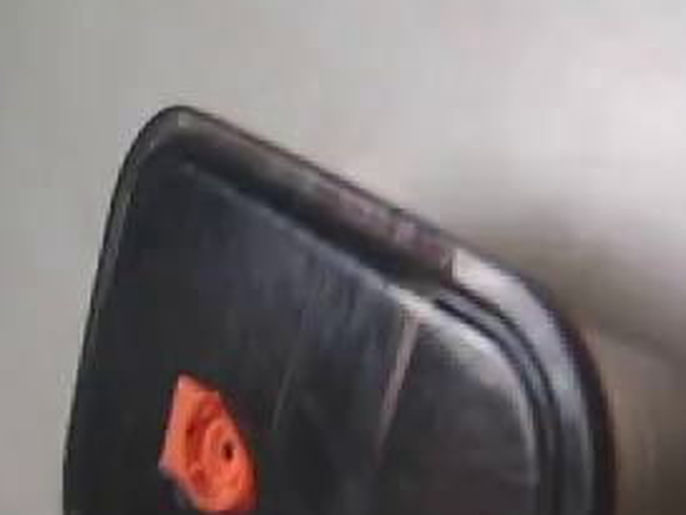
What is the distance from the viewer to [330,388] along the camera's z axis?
0.269m

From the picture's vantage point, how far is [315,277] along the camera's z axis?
0.916ft

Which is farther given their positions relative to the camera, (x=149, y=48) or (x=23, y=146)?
(x=23, y=146)

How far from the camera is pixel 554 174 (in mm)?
336

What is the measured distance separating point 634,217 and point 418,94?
0.109 meters

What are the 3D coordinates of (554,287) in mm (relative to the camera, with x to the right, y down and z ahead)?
(56, 8, 328)

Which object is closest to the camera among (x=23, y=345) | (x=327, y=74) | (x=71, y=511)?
(x=71, y=511)

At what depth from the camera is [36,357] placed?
0.633m

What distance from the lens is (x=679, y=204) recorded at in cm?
29.6

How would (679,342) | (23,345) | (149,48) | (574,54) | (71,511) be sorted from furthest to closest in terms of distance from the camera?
(23,345) > (149,48) > (71,511) > (574,54) > (679,342)

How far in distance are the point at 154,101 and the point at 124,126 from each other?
0.031 meters

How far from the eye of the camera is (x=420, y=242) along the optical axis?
253 millimetres

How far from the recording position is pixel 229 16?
1.677 ft

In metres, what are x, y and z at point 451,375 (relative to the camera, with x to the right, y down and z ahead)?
(0.020, 0.023, 0.236)

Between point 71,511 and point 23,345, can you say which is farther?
point 23,345

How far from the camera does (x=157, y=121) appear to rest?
36.2cm

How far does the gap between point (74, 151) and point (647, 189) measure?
38.2 centimetres

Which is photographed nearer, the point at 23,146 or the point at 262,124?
the point at 262,124

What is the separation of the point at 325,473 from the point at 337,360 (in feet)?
0.080

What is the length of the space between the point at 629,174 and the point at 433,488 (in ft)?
0.378

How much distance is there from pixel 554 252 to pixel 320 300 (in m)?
0.083

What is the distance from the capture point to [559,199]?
0.333 metres

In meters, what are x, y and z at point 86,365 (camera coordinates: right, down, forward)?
(-0.076, 0.033, 0.386)
